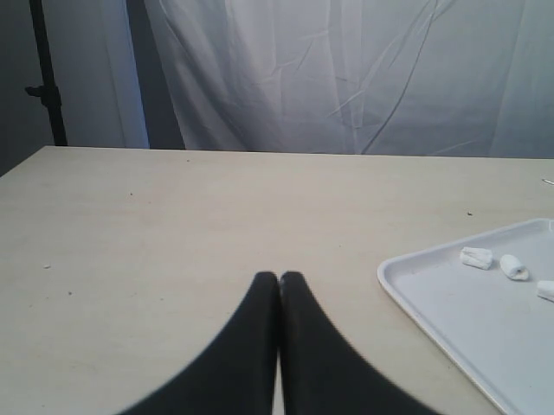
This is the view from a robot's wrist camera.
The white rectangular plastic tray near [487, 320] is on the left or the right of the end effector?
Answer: Right.
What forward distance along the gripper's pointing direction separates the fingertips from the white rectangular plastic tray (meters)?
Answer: 0.202m.
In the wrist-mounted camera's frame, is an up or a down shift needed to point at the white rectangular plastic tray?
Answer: Down.
